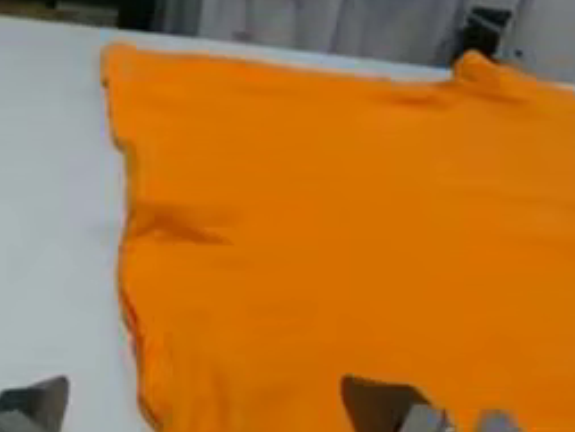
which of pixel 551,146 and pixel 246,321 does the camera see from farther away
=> Pixel 551,146.
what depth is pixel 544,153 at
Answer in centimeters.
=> 57.3 cm.
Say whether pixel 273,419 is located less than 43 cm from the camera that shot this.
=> Yes.
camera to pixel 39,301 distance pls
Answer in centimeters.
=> 28.7 cm.
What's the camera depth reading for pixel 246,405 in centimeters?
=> 25.7 cm.
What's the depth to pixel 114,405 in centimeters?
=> 24.7 cm.
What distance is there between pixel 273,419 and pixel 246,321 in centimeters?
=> 5.4 cm.
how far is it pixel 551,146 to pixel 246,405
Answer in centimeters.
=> 40.5 cm.
